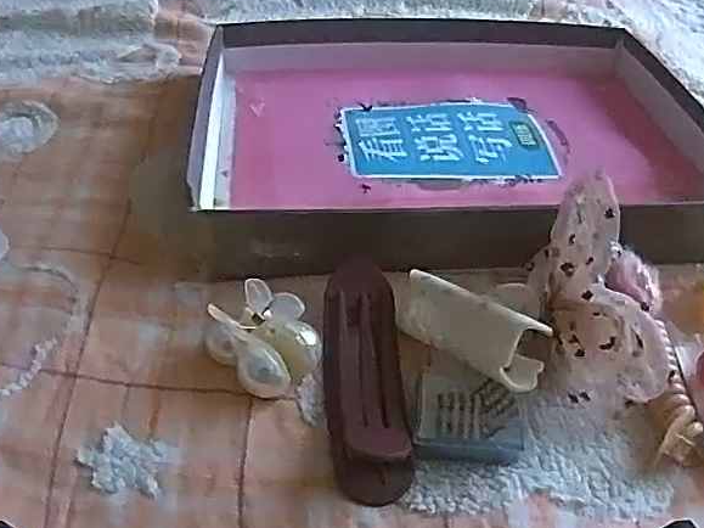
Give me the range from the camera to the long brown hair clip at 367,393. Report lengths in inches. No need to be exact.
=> The long brown hair clip at 367,393 sits about 12 in away.
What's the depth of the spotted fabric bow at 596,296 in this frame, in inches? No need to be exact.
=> Maybe 11 in.
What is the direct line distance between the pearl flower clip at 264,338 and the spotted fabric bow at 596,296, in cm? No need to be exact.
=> Around 13 cm, point to point.
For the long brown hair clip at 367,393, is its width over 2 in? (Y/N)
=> N
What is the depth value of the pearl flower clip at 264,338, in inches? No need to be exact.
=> Depth: 12 in.
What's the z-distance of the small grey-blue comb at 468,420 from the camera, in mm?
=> Estimated at 289 mm.
